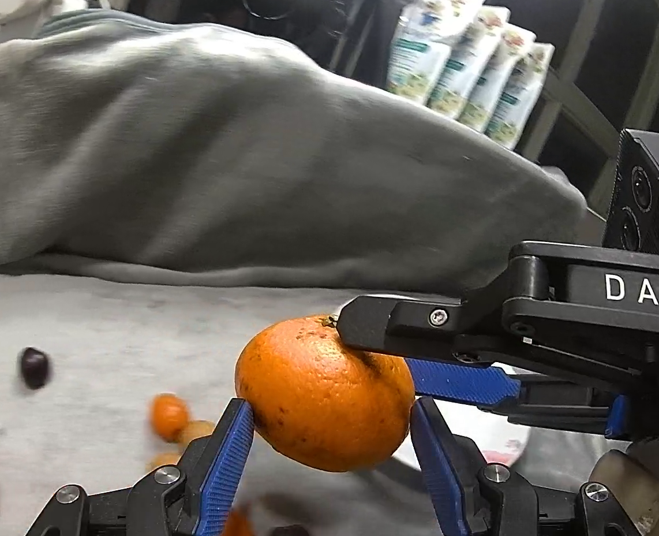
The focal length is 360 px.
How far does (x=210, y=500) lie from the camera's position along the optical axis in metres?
0.064

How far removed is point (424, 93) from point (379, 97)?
22.1cm

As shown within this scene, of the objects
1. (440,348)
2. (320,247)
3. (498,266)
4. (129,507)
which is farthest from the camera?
(498,266)

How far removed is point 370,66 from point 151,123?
0.272m

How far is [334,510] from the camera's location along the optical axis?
0.165m

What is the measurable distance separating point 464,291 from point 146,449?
393 millimetres

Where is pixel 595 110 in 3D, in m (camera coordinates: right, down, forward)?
(1.233, -0.795, 1.206)

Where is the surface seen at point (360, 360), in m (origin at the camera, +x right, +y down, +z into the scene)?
(0.010, 0.030, 0.115)

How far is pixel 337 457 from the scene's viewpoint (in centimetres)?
10.7

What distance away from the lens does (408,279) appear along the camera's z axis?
0.393 meters

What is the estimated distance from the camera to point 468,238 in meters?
0.384

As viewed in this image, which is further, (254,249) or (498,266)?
(498,266)

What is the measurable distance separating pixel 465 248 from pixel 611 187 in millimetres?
1824

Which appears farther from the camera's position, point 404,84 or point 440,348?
point 404,84

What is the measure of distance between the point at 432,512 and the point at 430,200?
0.901 feet

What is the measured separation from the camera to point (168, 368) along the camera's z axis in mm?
213

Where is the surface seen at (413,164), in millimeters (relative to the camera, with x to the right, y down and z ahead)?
(76, -96, 310)

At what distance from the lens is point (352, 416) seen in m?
0.106

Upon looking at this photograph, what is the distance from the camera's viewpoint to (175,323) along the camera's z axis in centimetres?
24.9

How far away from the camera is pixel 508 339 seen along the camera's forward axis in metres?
0.078

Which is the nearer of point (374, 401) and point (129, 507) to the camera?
point (129, 507)

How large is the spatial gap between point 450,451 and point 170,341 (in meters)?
0.212

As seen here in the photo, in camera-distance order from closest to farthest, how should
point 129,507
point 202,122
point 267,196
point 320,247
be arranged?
point 129,507
point 202,122
point 267,196
point 320,247
